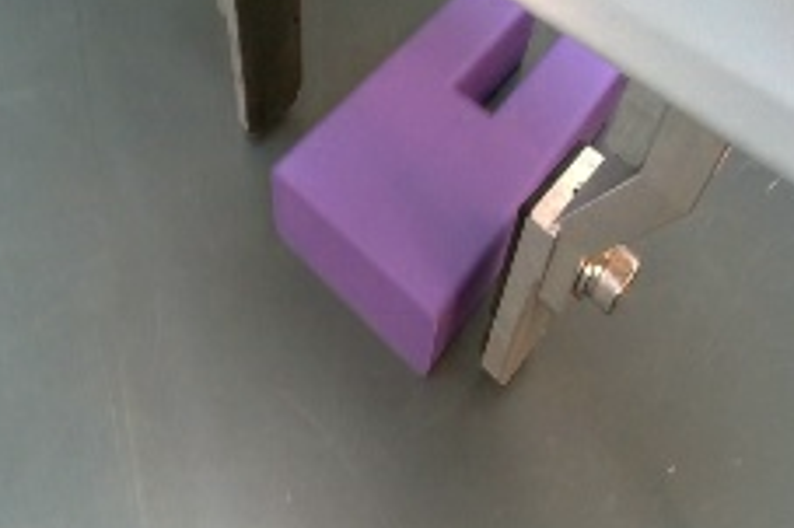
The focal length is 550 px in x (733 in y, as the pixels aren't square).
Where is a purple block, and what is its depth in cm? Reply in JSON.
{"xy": [407, 201], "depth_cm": 13.3}
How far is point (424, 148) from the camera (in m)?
0.141
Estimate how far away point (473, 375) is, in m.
0.136
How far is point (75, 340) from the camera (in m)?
0.139
